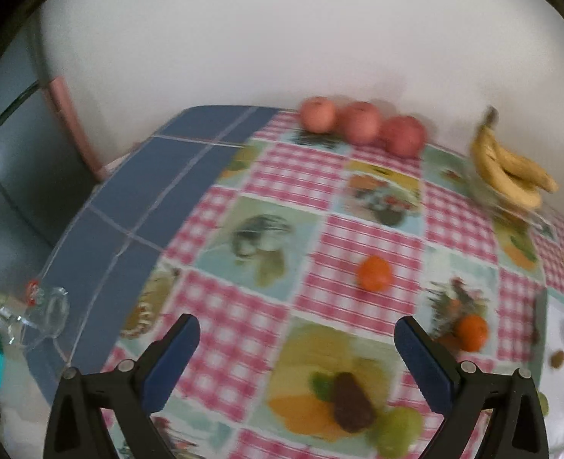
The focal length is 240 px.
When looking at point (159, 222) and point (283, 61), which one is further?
point (283, 61)

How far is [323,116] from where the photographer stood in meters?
0.354

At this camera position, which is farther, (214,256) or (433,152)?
(433,152)

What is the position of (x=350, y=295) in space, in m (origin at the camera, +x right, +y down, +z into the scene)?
(0.067, 0.064, 0.216)

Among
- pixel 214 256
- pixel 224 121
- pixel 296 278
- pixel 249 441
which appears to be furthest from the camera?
pixel 224 121

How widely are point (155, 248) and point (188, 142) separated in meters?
0.247

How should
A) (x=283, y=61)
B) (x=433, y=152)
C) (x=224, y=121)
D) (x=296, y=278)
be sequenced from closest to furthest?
(x=296, y=278)
(x=433, y=152)
(x=283, y=61)
(x=224, y=121)

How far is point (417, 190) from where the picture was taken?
28.9 cm

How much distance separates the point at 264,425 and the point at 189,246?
20.9 cm

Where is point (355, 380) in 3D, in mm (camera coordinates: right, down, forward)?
(59, 123, 156)

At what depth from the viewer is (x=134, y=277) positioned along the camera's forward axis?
24.4 centimetres

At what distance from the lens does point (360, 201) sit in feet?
0.918

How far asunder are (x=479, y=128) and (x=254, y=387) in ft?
1.446

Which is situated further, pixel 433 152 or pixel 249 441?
pixel 433 152

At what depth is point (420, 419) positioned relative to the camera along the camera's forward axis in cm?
11.2

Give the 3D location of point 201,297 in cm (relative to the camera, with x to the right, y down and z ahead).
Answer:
(-8.4, 6.9, 22.5)

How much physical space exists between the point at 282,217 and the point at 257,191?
5.5 cm

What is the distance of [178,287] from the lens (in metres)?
0.234

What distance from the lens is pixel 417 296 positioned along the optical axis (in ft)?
0.674

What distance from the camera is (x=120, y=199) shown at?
336mm

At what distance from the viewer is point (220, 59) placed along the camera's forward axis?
16.38 inches

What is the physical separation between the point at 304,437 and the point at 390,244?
216 millimetres

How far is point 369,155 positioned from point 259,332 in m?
0.307
